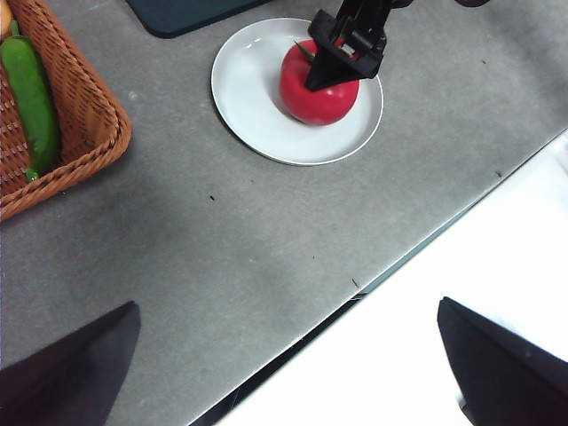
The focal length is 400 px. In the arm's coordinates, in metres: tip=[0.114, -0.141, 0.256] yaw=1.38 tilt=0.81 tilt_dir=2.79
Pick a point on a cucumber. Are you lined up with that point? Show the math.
Cucumber: pixel (31, 93)
Spot straight below the gripper: (246, 368)
Gap right in the picture ≈ -0.197 m
Gap up in the picture ≈ 0.220 m
Picture right, in the arm's axes = (cos(yaw), sin(yaw)) = (cos(1.38), sin(1.38)) = (0.190, 0.982)
Picture up, in the arm's axes = (-sin(yaw), cos(yaw)) = (-0.982, 0.190)
Move = gap right × picture right + gap up × picture up = -0.197 × (0.190, 0.982) + 0.220 × (-0.982, 0.190) = (-0.253, -0.152) m
Goal = tip + move = (0.114, -0.141) + (-0.253, -0.152) = (-0.139, -0.293) m
Distance to move = √((-0.253)² + (-0.152)²) = 0.295 m
Lined up (within 0.02 m)? 0.295 ≥ 0.02, so no
